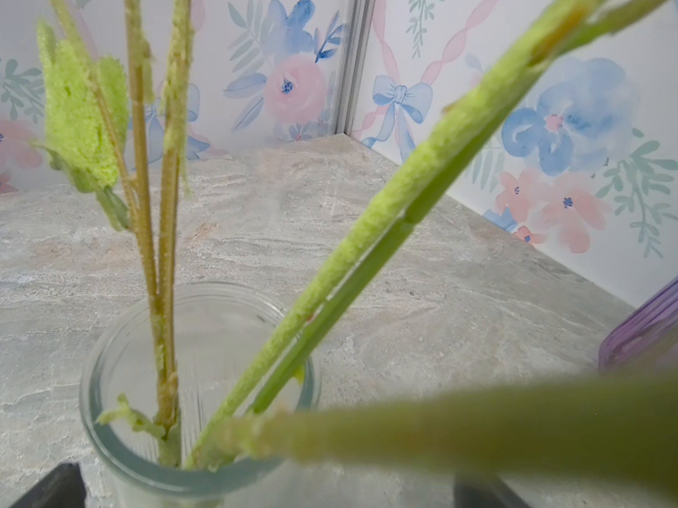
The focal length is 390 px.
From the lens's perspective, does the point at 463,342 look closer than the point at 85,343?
No

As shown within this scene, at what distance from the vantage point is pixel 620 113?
0.53 m

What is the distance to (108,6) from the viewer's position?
0.51m

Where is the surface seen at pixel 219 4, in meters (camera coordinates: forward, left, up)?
(0.603, 0.193, 0.370)

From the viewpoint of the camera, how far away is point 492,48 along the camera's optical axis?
0.62m

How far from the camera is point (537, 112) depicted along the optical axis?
1.937 feet

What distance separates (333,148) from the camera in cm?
76.9

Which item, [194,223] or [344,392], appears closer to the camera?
[344,392]

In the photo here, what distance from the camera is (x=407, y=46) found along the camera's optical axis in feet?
2.37

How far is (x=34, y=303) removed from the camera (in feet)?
1.15

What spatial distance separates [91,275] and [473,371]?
40.8cm

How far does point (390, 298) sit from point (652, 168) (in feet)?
1.07

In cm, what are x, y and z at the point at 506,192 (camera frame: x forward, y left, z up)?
(64.3, -24.1, 8.5)

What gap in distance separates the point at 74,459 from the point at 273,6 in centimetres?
67.8

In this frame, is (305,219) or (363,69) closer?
(305,219)

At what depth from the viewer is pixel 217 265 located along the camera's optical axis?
0.45m

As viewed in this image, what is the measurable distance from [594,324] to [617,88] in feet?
0.84
